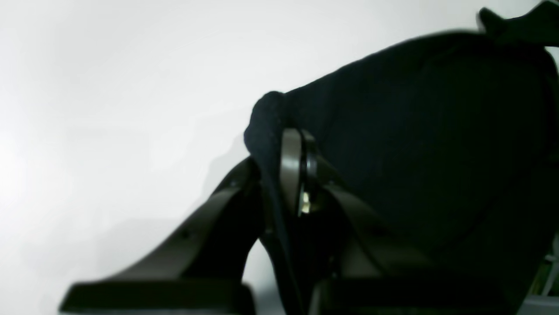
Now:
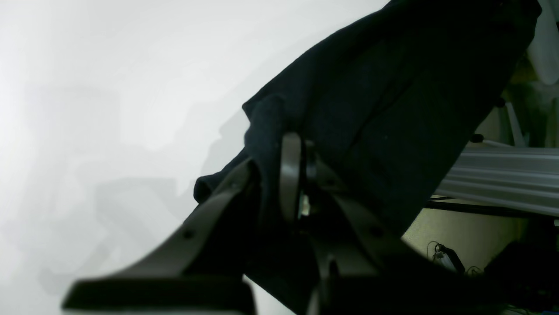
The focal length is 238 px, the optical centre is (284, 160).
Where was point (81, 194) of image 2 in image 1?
out of view
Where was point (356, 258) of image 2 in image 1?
on the gripper
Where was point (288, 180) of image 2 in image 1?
moved
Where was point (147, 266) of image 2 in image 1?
on the gripper
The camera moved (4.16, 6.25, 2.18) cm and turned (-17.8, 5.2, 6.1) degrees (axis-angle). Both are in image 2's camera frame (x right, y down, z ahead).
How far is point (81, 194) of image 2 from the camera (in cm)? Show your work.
Match in image 1: out of view, so can't triangulate
Depth ≈ 16.7 cm
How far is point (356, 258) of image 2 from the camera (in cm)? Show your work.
Match in image 1: it moves with the camera, so can't triangulate
Depth ≈ 6.4 cm
